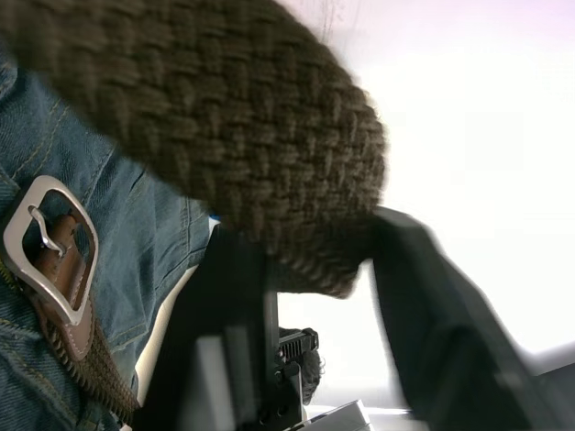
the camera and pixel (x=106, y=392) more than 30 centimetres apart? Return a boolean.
false
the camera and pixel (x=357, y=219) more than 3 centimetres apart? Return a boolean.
true
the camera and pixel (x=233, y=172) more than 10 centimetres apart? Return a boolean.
false
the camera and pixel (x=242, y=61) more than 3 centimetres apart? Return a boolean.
true
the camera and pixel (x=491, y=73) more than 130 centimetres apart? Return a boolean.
false
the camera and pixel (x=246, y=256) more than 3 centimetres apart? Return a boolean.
true
